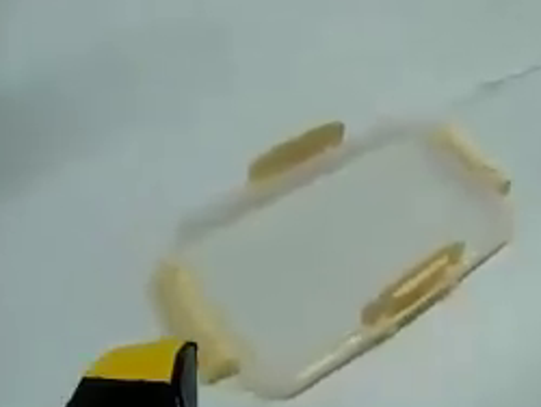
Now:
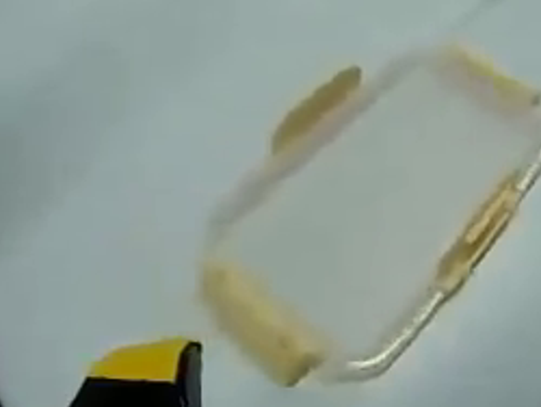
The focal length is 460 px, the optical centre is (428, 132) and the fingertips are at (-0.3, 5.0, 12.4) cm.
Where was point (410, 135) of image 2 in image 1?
[378, 195]
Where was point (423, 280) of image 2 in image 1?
[353, 323]
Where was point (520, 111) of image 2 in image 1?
[487, 195]
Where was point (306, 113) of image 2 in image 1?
[285, 155]
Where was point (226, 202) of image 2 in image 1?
[196, 214]
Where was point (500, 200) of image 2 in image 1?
[436, 267]
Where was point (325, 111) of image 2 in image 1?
[302, 158]
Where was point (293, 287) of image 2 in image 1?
[235, 301]
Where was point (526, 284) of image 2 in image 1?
[451, 349]
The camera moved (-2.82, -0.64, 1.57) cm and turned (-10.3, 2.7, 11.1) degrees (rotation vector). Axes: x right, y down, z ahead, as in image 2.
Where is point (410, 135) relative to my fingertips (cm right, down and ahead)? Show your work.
Match in image 1: (378, 195)
Lens distortion: small
Corrected for the turn = (378, 195) rotated by (10.3, -2.7, -11.1) degrees = (362, 123)
Parallax in x = 362 - 410 = -48 px
Pixels from centre = 362 - 428 = -66 px
Depth = (focal length * move right - pixels from centre * move ahead) / parallax = (460 * (-2.82) - (-66) * 1.57) / (-48) = (-1297.2 - (-103.62)) / (-48) = -1193.58 / (-48) = 24.9 cm
Right of the camera = (x - centre x) * depth / focal length = (410 - 428) * 24.9 / 460 = -1.0 cm
Down from the camera = (y - centre y) * depth / focal length = (135 - 132) * 24.9 / 460 = 0.2 cm
Offset = (right, down, depth) - fingertips = (-1.0, 0.2, 24.9) - (-0.3, 5.0, 12.4) = (-0.7, -4.8, 12.5) cm
Between the fingers? no
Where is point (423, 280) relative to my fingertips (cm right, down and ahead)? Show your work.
Match in image 1: (353, 323)
Lens distortion: noticeable, but triangulation still works here
Corrected for the turn = (353, 323) rotated by (10.3, -2.7, -11.1) degrees = (364, 245)
Parallax in x = 364 - 423 = -59 px
Pixels from centre = 364 - 428 = -64 px
Depth = (focal length * move right - pixels from centre * move ahead) / parallax = (460 * (-2.82) - (-64) * 1.57) / (-59) = (-1297.2 - (-100.48)) / (-59) = -1196.72 / (-59) = 20.3 cm
Right of the camera: about -0.2 cm
Down from the camera: about 6.8 cm
Offset = (right, down, depth) - fingertips = (-0.2, 6.8, 20.3) - (-0.3, 5.0, 12.4) = (0.1, 1.8, 7.9) cm
Between the fingers? no
